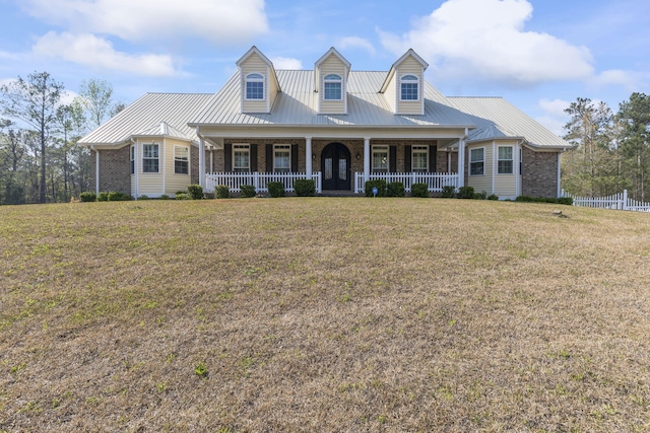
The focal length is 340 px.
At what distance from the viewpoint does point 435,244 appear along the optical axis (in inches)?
257

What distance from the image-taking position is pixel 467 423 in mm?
2646

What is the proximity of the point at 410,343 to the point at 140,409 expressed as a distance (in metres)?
2.60

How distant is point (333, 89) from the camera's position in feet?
52.8

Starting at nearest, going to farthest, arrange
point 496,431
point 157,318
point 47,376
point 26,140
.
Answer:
point 496,431
point 47,376
point 157,318
point 26,140

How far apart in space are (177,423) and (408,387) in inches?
76.8

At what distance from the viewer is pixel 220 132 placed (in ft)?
48.5

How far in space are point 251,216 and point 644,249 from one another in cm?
838

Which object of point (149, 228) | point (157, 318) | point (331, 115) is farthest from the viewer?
point (331, 115)

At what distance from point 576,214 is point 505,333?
856cm

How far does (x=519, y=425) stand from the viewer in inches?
103

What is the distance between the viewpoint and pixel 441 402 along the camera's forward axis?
9.32 feet

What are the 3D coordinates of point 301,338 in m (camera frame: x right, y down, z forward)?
(-0.26, 1.34, 3.71)

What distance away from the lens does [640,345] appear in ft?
11.7

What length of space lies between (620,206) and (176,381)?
21297mm

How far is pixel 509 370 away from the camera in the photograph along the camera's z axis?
3197 mm

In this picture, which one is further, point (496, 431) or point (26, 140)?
point (26, 140)

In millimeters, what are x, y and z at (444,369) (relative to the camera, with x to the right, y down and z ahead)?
(1139, 1464, 3217)

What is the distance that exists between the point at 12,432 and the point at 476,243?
682cm

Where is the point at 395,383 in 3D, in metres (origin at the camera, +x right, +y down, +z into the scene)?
(0.64, 1.52, 3.05)

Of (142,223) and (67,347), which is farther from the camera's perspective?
(142,223)

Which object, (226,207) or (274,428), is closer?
(274,428)

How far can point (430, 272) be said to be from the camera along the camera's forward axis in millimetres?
5312
